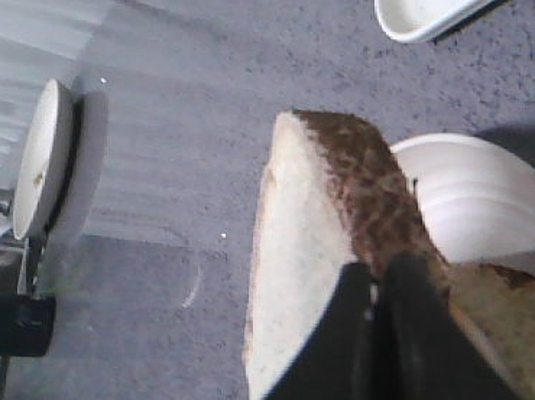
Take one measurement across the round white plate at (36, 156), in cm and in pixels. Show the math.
Real size ≈ 20.3 cm
Edges: (28, 236), (62, 83)
Size in pixels = √((62 - 28)² + (236 - 83)²) = 157 px
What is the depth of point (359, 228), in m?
0.132
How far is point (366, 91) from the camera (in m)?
0.350
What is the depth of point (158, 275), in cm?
55.1
